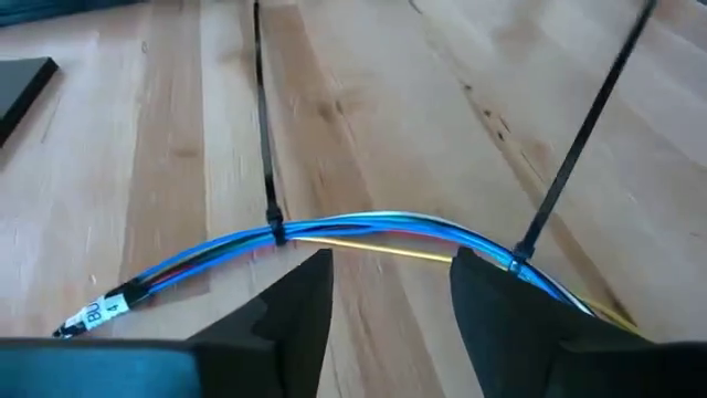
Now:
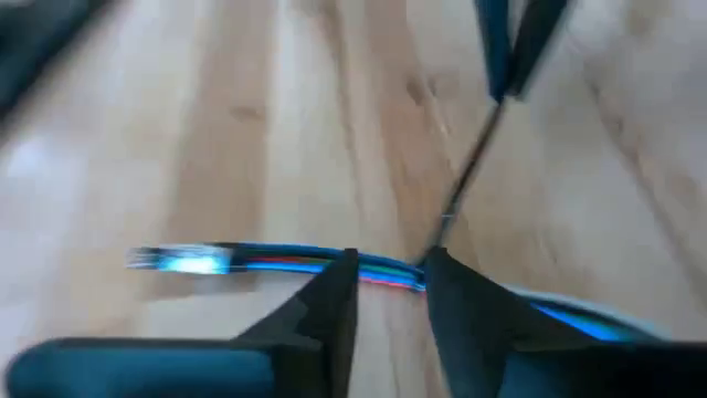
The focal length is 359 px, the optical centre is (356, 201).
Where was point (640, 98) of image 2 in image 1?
[500, 89]
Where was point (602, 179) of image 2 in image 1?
[476, 155]
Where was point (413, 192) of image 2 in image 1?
[329, 191]
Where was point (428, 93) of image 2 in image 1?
[335, 113]
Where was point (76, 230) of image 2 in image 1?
[44, 273]
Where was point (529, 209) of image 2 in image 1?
[422, 187]
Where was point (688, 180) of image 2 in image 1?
[539, 144]
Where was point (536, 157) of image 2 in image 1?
[424, 147]
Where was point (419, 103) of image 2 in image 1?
[328, 120]
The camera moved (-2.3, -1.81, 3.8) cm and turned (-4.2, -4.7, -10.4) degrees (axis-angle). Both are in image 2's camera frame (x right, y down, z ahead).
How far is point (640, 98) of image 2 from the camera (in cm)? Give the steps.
Match in image 1: (500, 89)
Lens distortion: small
Without the rotation = (500, 89) rotated by (4.2, 4.7, 10.4) degrees = (561, 87)
Disparity in x = 561 − 640 = -79 px
Pixels from centre = 561 − 356 = 205 px
Depth = (focal length × move right − pixels from centre × move ahead) ÷ disparity = (359 × (-2.3) − 205 × 3.8) ÷ (-79) = (-825.7 − 779) ÷ (-79) = -1604.7 ÷ (-79) = 20.3 cm
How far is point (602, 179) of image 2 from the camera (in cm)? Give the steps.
Match in image 1: (476, 155)
Lens distortion: small
Without the rotation = (476, 155) rotated by (4.2, 4.7, 10.4) degrees = (520, 152)
Disparity in x = 520 − 602 = -82 px
Pixels from centre = 520 − 356 = 164 px
Depth = (focal length × move right − pixels from centre × move ahead) ÷ disparity = (359 × (-2.3) − 164 × 3.8) ÷ (-82) = (-825.7 − 623.2) ÷ (-82) = -1448.9 ÷ (-82) = 17.7 cm
